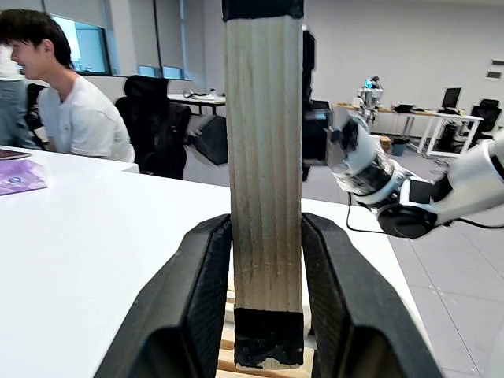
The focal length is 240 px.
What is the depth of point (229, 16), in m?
0.084
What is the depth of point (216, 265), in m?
0.074
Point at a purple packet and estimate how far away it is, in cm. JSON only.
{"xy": [20, 175], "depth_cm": 58.1}
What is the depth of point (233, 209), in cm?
9.4
